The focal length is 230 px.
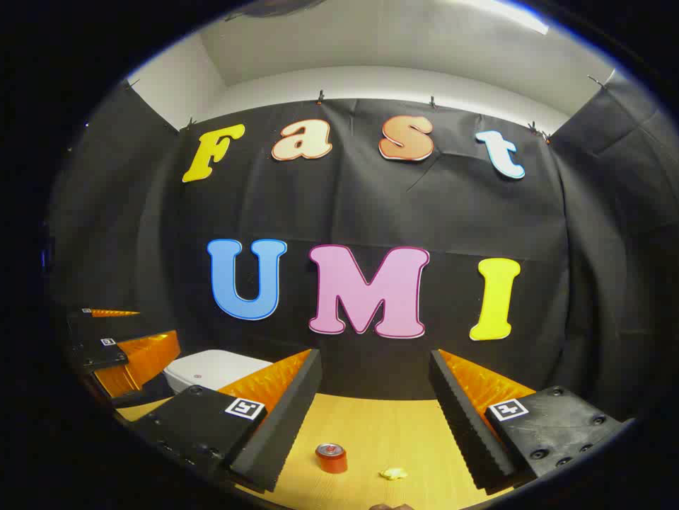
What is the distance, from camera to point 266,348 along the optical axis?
0.72 metres

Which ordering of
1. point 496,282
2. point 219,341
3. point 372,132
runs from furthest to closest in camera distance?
1. point 372,132
2. point 219,341
3. point 496,282

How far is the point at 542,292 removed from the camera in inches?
23.30

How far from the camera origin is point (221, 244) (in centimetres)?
70.6

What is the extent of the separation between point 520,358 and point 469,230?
0.62 metres

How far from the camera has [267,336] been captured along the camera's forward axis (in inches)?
28.18

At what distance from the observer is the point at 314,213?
74.1 centimetres

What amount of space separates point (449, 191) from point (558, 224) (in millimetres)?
557

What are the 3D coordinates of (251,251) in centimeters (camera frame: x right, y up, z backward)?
(-29.9, 1.6, -72.8)

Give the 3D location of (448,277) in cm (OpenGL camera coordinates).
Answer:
(33.6, -7.8, -64.3)

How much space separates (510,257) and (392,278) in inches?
17.28

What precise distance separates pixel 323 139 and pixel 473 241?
0.71 meters

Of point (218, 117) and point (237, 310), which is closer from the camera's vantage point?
point (237, 310)

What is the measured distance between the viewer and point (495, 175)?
2.309ft

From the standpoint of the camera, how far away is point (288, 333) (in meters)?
0.70

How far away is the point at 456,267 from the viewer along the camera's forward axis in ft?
2.11

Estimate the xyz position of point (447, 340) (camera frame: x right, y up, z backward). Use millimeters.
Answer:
(343, -316, -627)

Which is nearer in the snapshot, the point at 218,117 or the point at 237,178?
the point at 237,178

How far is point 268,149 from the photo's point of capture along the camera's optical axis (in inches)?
30.11

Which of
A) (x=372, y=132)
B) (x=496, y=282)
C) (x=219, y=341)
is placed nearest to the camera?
(x=496, y=282)

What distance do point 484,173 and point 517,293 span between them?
544 millimetres

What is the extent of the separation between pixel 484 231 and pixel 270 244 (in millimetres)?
722
